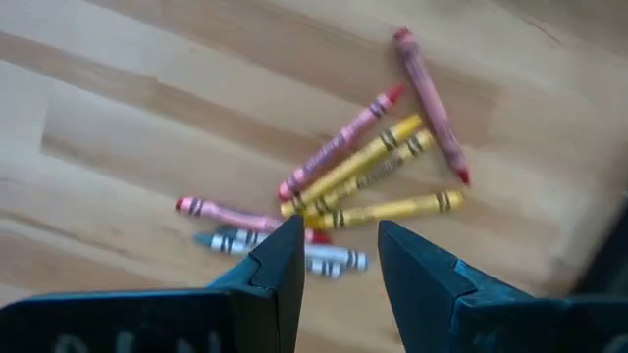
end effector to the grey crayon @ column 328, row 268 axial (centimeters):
6.7
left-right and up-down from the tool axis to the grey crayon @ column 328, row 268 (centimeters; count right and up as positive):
(-0.5, -6.4)
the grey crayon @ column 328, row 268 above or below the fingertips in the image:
below
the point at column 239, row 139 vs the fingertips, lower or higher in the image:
higher
